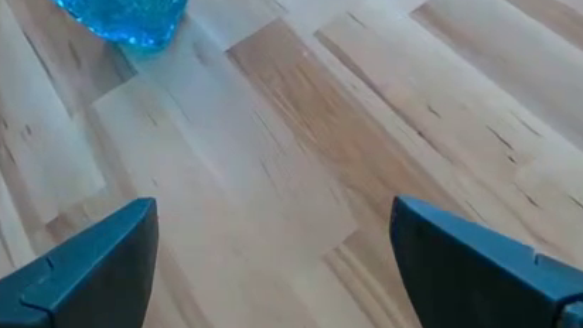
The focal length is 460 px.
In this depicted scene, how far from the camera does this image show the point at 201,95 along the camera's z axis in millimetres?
235

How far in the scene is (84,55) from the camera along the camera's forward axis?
0.252 metres

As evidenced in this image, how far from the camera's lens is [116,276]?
0.078 m

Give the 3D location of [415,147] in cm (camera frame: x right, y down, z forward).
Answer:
(5.6, -0.8, 21.7)

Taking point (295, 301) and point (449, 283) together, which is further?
point (295, 301)

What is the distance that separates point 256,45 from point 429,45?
0.089 m

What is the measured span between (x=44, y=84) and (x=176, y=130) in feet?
0.290

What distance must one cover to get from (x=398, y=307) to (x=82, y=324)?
5.71 inches

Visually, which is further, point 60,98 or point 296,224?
point 60,98

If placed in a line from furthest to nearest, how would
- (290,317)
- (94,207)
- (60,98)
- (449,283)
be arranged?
(60,98) > (94,207) > (290,317) > (449,283)

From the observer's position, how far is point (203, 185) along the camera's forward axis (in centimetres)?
21.3

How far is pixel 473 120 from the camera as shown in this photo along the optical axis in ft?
0.726

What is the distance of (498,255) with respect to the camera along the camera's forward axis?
7.9 cm

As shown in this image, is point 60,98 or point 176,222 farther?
point 60,98

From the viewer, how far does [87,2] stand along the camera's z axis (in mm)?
209

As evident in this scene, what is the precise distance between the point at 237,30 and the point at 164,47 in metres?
0.042

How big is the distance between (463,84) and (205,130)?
127 millimetres

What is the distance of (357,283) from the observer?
192 mm

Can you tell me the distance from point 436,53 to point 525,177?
2.91 inches

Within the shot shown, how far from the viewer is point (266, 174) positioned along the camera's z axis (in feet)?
0.703

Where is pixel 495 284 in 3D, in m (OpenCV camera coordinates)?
(0.031, 0.018, 0.075)

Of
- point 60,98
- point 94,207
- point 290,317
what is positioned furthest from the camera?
point 60,98

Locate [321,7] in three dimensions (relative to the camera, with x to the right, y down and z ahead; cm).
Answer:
(1.7, -8.8, 25.6)
